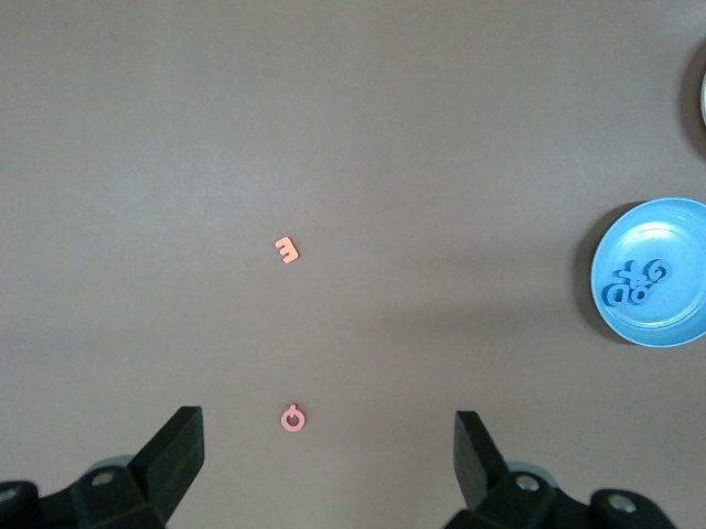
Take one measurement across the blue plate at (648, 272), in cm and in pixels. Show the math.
True span ≈ 19.3 cm
Opposite edges: (648, 202), (648, 345)
Apparent span = 345 - 202 = 143 px
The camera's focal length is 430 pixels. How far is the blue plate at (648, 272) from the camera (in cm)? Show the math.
Depth = focal length × true span / apparent span = 430 × 19.3 / 143 = 58.0 cm
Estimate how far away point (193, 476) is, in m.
0.140
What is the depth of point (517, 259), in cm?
58.1
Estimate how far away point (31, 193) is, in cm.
56.9
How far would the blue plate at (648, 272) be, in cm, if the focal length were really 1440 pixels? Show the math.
Depth = focal length × true span / apparent span = 1440 × 19.3 / 143 = 194.3 cm
